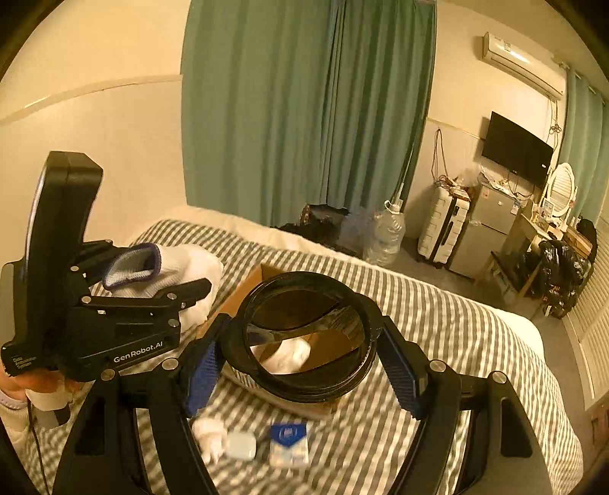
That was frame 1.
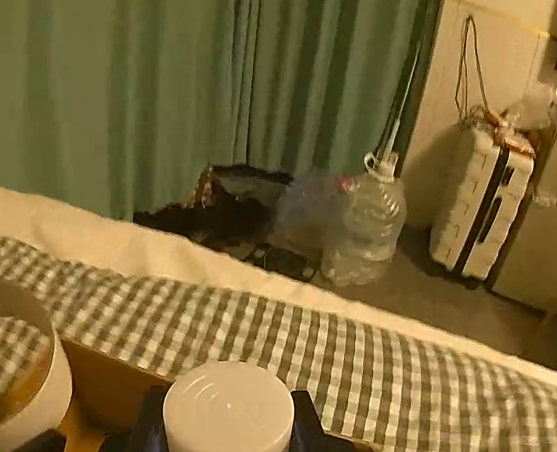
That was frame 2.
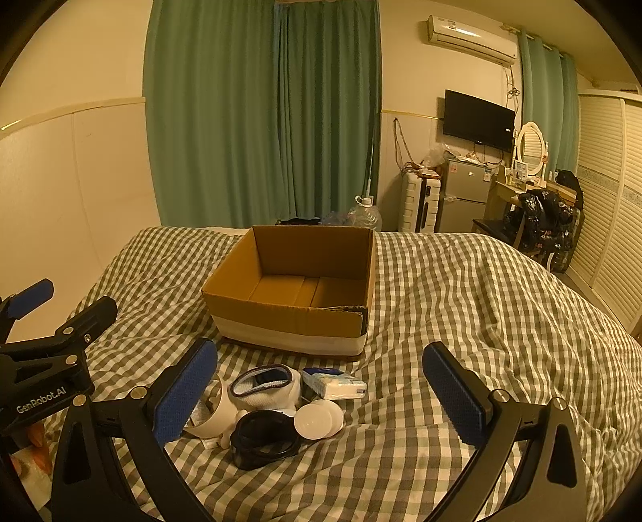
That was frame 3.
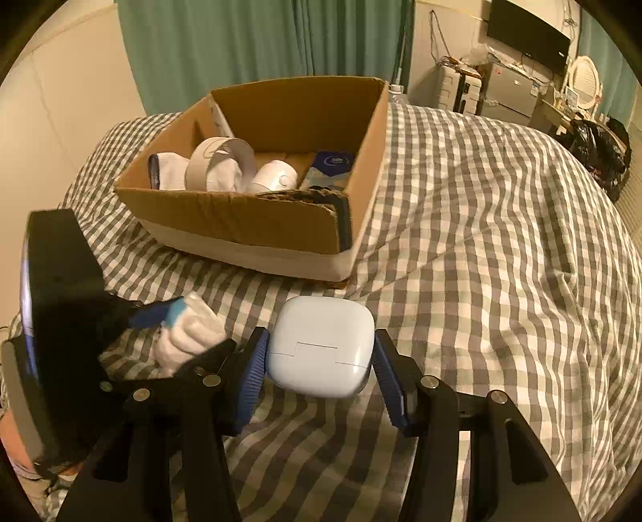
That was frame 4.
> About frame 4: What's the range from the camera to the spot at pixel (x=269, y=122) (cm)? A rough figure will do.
27 centimeters
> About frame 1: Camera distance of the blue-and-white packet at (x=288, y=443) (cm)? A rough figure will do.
26 centimeters
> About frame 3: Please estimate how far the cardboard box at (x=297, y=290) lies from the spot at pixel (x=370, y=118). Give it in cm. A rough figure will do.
198 centimeters
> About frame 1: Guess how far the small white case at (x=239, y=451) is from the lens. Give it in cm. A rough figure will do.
25 centimeters
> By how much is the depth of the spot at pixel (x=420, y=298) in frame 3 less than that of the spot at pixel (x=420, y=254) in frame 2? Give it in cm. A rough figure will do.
159 centimeters
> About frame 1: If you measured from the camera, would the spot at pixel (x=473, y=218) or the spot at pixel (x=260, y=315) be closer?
the spot at pixel (x=260, y=315)
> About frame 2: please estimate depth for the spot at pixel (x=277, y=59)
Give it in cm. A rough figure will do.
184 centimeters
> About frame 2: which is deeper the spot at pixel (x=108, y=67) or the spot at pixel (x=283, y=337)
the spot at pixel (x=108, y=67)
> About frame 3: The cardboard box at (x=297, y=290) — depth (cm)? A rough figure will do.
46 centimeters
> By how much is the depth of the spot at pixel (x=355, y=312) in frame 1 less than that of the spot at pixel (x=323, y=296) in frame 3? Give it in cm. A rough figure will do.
34 centimeters
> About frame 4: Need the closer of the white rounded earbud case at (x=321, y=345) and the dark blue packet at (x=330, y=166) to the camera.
the white rounded earbud case
